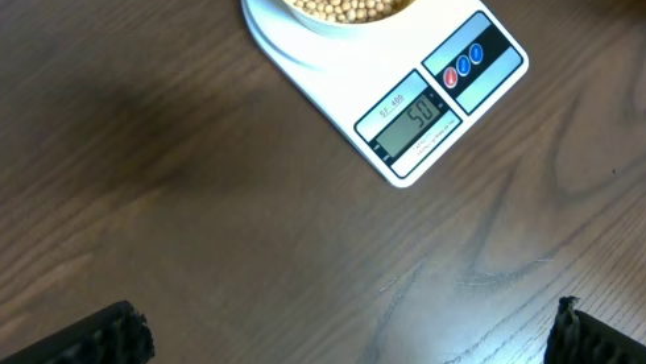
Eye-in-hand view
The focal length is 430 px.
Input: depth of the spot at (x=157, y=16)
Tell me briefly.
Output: About 14.1 inches.
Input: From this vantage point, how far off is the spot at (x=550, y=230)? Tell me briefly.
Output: Looks like 12.9 inches.
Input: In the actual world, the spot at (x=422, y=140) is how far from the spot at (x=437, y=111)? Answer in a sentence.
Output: I get 1.0 inches.
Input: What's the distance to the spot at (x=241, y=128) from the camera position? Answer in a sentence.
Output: It's 13.5 inches away.
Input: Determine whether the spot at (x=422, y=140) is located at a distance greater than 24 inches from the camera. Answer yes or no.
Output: no
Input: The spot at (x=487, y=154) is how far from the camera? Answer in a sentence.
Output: That's 13.3 inches.
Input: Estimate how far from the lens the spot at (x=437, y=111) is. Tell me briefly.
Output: 12.8 inches from the camera.
